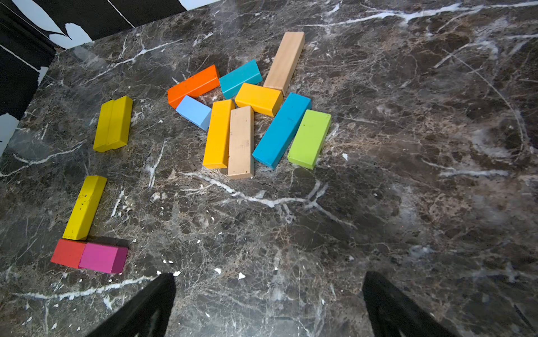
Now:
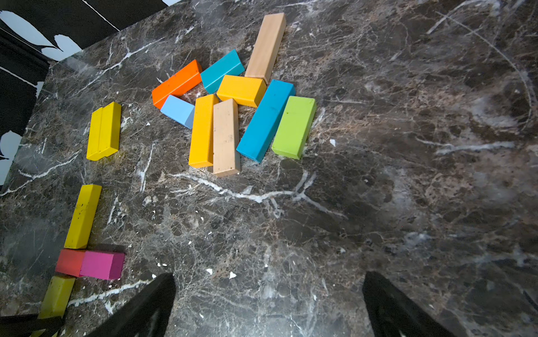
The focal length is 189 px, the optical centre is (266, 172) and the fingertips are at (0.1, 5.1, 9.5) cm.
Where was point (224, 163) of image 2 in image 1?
[239, 167]
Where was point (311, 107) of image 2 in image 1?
[327, 122]
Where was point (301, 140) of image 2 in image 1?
[316, 151]
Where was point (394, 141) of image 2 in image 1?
[402, 161]
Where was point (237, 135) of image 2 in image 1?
[253, 141]
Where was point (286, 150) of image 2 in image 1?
[301, 159]
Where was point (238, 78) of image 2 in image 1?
[256, 87]
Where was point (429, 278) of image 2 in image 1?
[431, 289]
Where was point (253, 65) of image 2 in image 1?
[272, 76]
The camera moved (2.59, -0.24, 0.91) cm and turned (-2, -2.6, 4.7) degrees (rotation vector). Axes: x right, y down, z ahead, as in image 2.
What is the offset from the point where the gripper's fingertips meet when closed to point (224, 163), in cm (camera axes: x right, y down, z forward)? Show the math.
Match in image 1: (239, 167)
Lens distortion: small
With the camera's turn undone = (239, 167) rotated by (2, 2.6, -4.7) degrees = (247, 162)
Shift in x = 247 − 224 = 23 px
Pixels from centre = 247 − 266 = -19 px
Depth = (focal length × move right − pixels from centre × move ahead) / shift = (189 × 2.59 − (-19) × 0.91) / 23 = (489.51 − (-17.29)) / 23 = 506.8 / 23 = 22.0 cm
Right of the camera = (x − centre x) × depth / focal length = (224 − 266) × 22.0 / 189 = -4.9 cm
Down from the camera = (y − centre y) × depth / focal length = (163 − 172) × 22.0 / 189 = -1.0 cm
Offset = (right, down, depth) − fingertips = (-4.9, -1.0, 22.0) − (0.1, 5.1, 9.5) = (-5.0, -6.1, 12.5) cm
Between the fingers? no
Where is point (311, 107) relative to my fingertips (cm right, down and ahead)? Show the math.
Match in image 1: (327, 122)
Lens distortion: small
With the camera's turn undone = (327, 122) rotated by (2, 2.6, -4.7) degrees = (333, 109)
Shift in x = 333 − 311 = 22 px
Pixels from centre = 333 − 266 = 67 px
Depth = (focal length × move right − pixels from centre × move ahead) / shift = (189 × 2.59 − 67 × 0.91) / 22 = (489.51 − 60.97) / 22 = 428.54 / 22 = 19.5 cm
Right of the camera ≈ 4.6 cm
Down from the camera ≈ -6.2 cm
Offset = (right, down, depth) − fingertips = (4.6, -6.2, 19.5) − (0.1, 5.1, 9.5) = (4.5, -11.3, 10.0) cm
Between the fingers? no
